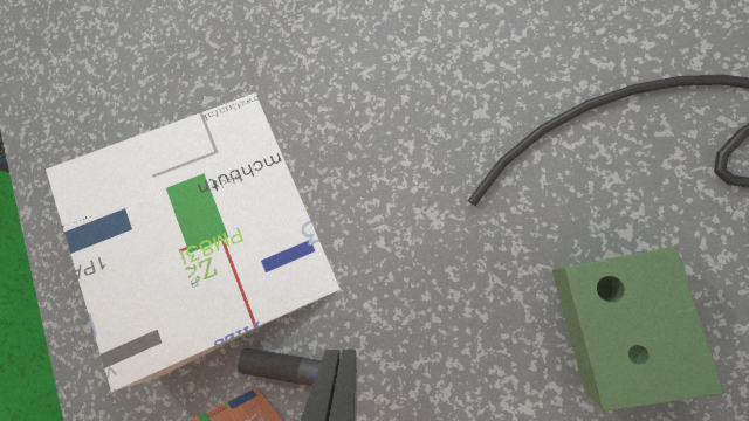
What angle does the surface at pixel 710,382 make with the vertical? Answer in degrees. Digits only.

90

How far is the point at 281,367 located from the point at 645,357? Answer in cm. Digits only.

17.8

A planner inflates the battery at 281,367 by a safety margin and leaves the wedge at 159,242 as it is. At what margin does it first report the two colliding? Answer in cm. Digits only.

0.7

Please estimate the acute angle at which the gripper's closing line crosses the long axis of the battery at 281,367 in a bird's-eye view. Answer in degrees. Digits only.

8

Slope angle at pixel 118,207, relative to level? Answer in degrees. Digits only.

16

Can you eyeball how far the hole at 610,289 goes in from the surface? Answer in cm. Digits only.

1.8

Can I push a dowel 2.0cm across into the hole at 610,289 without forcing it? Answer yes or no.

No

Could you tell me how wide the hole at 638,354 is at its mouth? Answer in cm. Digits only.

0.8

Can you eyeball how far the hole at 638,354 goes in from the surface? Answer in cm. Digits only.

0.5

